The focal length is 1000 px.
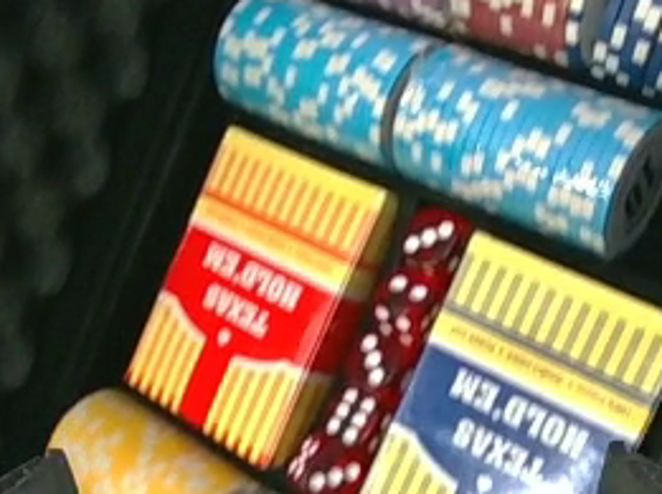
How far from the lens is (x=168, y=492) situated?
302 millimetres

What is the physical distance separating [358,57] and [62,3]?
92mm

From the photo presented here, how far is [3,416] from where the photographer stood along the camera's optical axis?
1.130 feet

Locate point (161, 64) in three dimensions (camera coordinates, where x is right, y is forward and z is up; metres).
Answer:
(-0.056, 0.338, 0.059)

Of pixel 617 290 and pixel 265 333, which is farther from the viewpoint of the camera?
pixel 265 333

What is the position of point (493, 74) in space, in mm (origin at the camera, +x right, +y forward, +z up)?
(44, 273, 46)

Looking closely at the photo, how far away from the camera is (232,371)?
31.2cm

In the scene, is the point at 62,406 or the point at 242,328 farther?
the point at 62,406

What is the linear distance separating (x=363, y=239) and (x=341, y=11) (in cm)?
7.0

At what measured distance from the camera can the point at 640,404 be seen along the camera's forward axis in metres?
0.244

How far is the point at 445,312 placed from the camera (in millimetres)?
276

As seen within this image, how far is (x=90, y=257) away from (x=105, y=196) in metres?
0.021

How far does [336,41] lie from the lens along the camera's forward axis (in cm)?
29.8

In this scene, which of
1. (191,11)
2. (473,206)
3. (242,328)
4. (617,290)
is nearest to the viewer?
(617,290)

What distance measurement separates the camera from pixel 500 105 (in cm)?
26.6

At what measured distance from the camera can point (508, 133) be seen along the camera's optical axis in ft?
0.861

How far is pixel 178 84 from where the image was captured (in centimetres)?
33.5

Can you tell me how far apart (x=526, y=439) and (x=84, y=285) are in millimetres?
163

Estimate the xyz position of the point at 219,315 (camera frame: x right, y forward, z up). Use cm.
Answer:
(-3.5, 31.9, -2.2)

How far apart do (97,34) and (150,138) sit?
0.036 metres

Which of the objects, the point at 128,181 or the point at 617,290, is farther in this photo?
the point at 128,181

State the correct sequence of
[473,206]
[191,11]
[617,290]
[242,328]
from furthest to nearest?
[191,11]
[242,328]
[473,206]
[617,290]
